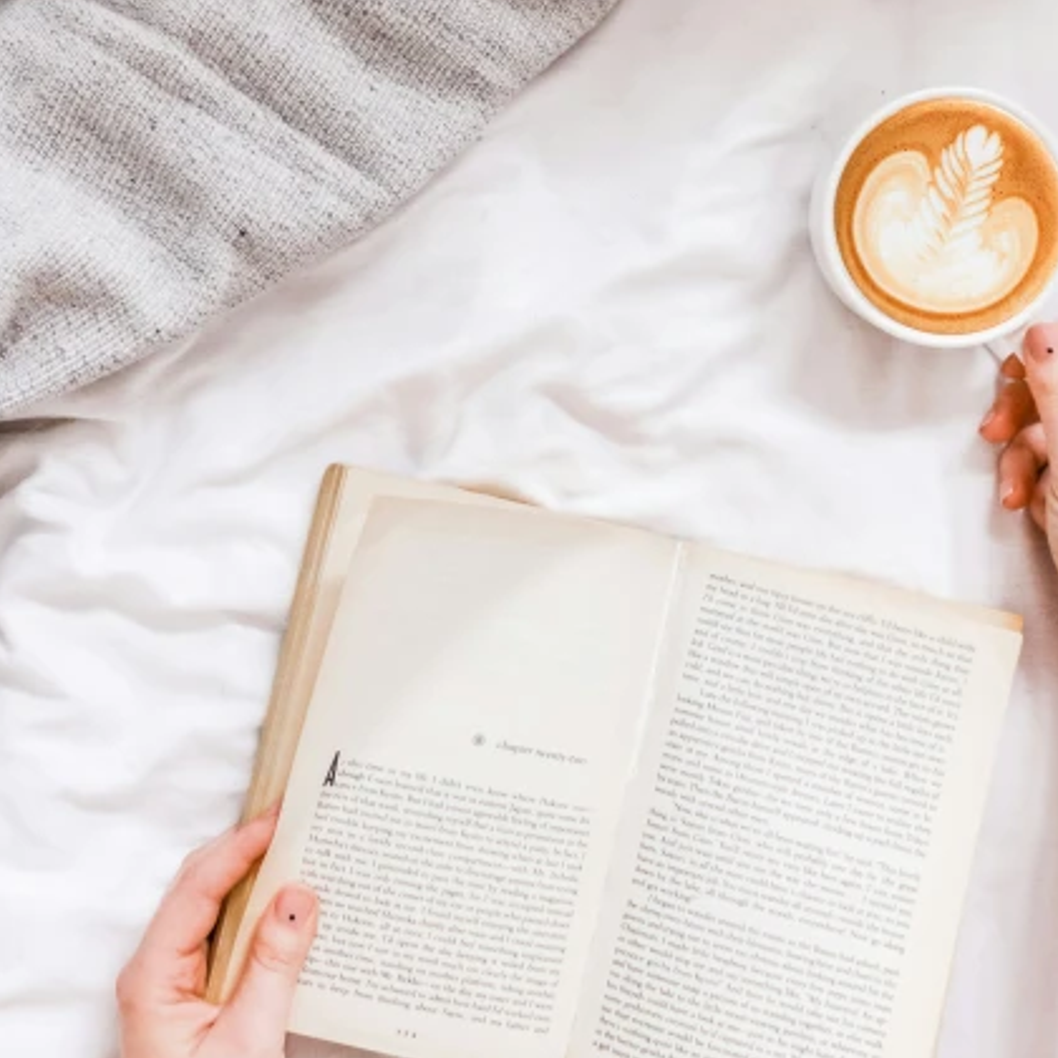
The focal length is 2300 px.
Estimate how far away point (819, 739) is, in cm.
73.5
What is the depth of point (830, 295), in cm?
75.4
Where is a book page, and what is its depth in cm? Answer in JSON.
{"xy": [794, 865], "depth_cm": 72.9}
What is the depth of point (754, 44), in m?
0.753
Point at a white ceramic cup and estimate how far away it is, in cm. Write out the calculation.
Location: (840, 265)
Endpoints: (852, 311), (1021, 109)
Size in the image = sqrt((1021 - 852)**2 + (311 - 109)**2) = 263 px
True size ~ 8.4 cm
Depth = focal length * true size / size in the image = 2300 * 8.4 / 263 = 73.5 cm
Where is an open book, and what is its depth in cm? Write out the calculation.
Location: (625, 817)
Endpoints: (285, 666), (950, 953)
Size in the image = sqrt((950 - 285)**2 + (953 - 666)**2) = 724 px
True size ~ 23.1 cm
Depth = focal length * true size / size in the image = 2300 * 23.1 / 724 = 73.4 cm
